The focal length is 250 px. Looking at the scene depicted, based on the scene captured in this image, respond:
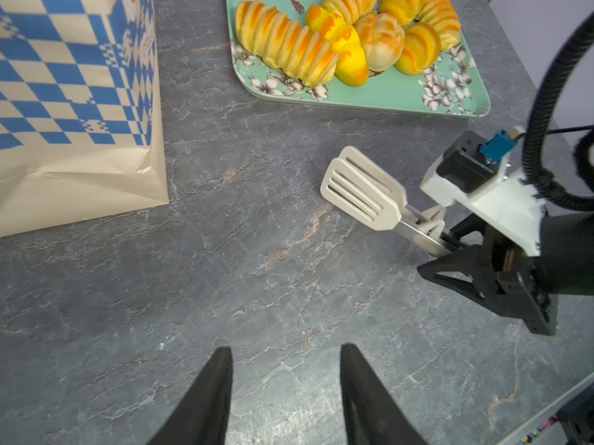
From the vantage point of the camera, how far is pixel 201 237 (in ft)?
0.835

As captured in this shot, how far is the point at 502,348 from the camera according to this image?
1.113 feet

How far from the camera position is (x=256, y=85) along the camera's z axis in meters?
0.327

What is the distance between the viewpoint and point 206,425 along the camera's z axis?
6.9cm

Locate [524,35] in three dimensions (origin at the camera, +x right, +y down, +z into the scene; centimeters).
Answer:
(51.1, -39.6, 59.2)

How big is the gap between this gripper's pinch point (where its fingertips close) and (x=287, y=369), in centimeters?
17.5

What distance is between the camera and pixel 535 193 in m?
0.193

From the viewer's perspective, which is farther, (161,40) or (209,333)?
(161,40)

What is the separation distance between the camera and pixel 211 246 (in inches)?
10.04

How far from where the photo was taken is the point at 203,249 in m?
0.252

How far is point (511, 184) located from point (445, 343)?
20.3 cm

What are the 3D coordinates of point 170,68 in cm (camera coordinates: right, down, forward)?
(-15.6, -17.7, 29.7)

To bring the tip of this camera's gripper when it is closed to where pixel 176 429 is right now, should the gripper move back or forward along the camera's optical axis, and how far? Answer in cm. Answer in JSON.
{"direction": "back", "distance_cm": 3.5}

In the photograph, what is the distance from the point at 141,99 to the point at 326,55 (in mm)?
267

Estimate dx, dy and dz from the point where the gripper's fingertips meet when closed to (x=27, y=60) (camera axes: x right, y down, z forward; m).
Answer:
(-0.106, -0.113, 0.002)

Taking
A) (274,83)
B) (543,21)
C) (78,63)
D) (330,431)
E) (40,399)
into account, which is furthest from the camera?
(543,21)

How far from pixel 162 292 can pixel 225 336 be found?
71mm

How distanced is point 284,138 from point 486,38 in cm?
56.5

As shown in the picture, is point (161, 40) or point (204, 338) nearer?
point (204, 338)

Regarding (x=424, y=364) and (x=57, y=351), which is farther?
(x=424, y=364)

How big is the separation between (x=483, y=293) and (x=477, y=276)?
0.017 m

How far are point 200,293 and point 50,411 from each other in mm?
133

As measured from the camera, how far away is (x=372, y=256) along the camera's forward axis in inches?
12.41

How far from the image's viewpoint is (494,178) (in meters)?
0.190

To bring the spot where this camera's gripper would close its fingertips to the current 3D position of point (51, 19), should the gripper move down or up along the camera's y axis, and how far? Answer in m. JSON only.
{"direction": "up", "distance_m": 0.119}

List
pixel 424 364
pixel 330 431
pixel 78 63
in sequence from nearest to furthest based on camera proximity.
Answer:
1. pixel 78 63
2. pixel 330 431
3. pixel 424 364

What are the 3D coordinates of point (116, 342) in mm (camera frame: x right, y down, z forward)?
(-156, 97, 207)
